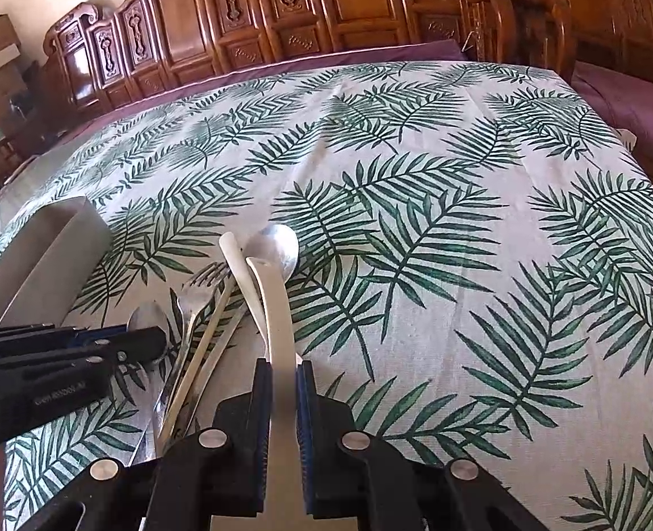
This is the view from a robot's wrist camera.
The white plastic spoon at column 277, row 311 sits 137 millimetres from the camera.
The estimated distance from the spot at column 345, row 122 to the white plastic spoon at column 277, row 311 is 294 millimetres.
The distance from the camera to the spot at column 5, row 199 comes out to 614 millimetres.
